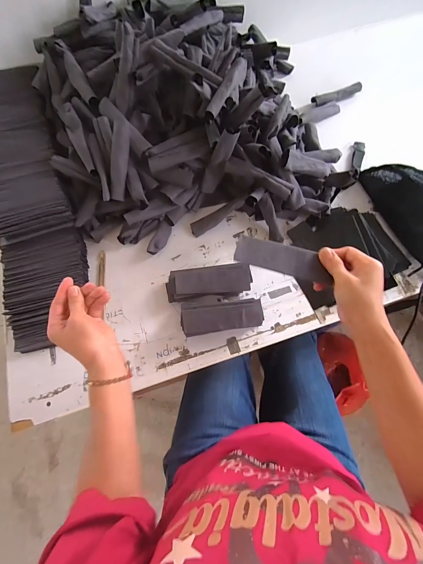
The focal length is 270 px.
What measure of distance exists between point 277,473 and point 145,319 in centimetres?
35.1

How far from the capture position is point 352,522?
235mm

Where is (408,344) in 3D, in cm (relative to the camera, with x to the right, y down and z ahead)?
(103.1, 32.9, 139.7)

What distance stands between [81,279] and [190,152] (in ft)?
1.149

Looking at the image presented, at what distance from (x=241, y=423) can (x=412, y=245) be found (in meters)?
0.539

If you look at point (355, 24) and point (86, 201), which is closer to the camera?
point (86, 201)

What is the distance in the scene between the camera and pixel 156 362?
523mm

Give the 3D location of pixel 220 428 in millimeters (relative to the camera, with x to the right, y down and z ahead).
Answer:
(17, 285, 518)

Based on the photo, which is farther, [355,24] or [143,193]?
[355,24]

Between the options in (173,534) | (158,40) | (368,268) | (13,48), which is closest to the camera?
(173,534)

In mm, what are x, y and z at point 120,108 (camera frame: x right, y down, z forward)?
(-196, -373, 571)

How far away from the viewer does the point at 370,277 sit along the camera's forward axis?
1.149ft

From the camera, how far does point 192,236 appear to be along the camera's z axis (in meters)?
0.623

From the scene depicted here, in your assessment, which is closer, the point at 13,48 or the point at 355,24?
the point at 13,48

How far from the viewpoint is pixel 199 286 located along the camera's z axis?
0.542m

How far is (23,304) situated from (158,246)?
0.294 metres

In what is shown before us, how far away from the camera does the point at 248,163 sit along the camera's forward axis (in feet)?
1.830

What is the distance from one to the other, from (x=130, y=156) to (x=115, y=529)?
0.603 metres

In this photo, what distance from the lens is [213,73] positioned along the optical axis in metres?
0.522

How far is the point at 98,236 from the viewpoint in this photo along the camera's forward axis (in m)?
0.602

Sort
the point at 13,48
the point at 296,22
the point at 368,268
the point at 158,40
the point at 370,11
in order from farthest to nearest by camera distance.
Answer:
the point at 296,22, the point at 370,11, the point at 13,48, the point at 158,40, the point at 368,268

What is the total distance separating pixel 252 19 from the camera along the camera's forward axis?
123.9cm

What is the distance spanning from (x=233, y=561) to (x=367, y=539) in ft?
0.374
